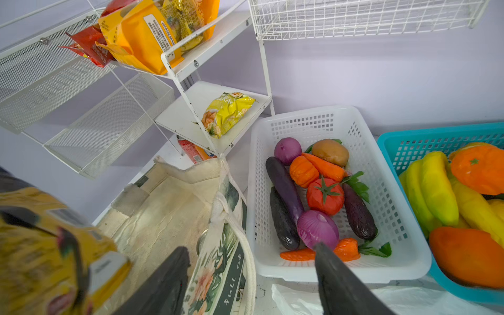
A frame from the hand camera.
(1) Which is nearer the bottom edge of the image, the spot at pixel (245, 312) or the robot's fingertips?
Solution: the spot at pixel (245, 312)
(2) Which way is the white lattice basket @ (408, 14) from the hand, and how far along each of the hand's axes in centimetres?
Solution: right: 18.3, then up: 12.8, then forward: 17.8
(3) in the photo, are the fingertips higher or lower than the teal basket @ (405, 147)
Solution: lower
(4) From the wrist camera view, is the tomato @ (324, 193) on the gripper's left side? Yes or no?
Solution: no
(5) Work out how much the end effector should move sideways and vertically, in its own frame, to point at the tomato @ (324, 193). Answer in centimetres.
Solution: right: 15.9, then down: 14.5
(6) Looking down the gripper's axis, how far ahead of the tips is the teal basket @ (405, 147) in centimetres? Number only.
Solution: 27.1
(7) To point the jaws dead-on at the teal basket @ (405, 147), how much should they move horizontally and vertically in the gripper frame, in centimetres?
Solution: right: 33.4, then down: 7.0
